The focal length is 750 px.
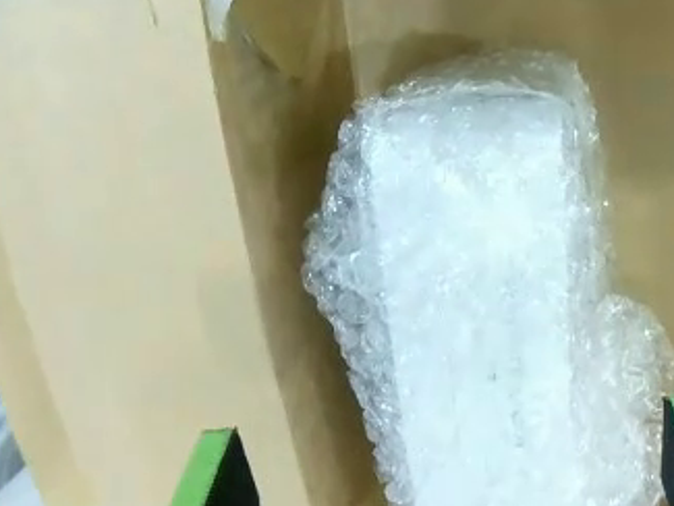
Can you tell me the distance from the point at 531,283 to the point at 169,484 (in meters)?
0.150

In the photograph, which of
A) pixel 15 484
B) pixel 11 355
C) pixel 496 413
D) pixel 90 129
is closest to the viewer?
pixel 496 413

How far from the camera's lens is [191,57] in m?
0.172

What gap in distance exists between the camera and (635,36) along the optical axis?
0.211 meters

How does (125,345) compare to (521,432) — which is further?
(125,345)

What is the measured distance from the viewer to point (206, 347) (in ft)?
0.673

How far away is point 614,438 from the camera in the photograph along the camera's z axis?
0.624 ft

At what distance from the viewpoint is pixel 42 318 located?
0.937 feet

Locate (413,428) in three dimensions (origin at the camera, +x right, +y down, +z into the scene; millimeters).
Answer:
(19, 45, 188)

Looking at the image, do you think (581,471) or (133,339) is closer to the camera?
(581,471)

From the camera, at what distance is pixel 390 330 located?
0.178 metres

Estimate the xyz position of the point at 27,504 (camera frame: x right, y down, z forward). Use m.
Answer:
(-0.676, 0.538, 1.475)

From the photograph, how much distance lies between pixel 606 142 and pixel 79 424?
0.227 metres

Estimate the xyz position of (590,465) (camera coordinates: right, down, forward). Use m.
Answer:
(0.066, 0.058, 0.188)

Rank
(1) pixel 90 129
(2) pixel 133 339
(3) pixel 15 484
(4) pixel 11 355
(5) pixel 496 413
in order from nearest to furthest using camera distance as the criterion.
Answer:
(5) pixel 496 413 → (1) pixel 90 129 → (2) pixel 133 339 → (4) pixel 11 355 → (3) pixel 15 484

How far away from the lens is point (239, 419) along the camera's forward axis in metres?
0.210

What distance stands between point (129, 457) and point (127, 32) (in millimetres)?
156

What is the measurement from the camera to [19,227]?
0.278 meters

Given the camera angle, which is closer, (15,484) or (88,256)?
(88,256)

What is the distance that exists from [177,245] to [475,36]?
113 millimetres

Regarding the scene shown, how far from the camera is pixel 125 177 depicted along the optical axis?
19.8 centimetres

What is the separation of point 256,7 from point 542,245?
8.9 centimetres

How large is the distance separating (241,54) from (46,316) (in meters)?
0.152
